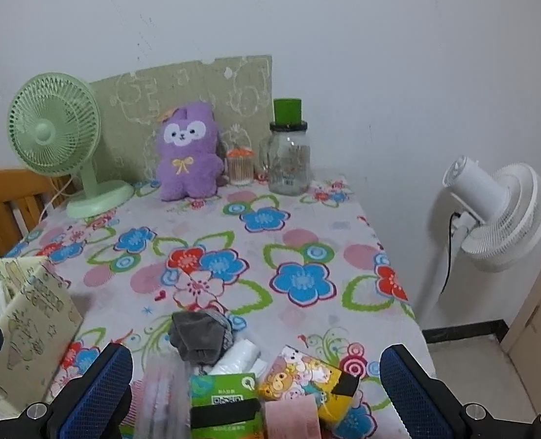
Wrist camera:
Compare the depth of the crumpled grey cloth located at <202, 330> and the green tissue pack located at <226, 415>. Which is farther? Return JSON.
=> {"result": "crumpled grey cloth"}
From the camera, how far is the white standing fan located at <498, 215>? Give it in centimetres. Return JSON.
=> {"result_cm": 54.2}
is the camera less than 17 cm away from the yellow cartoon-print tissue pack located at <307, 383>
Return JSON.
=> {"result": false}
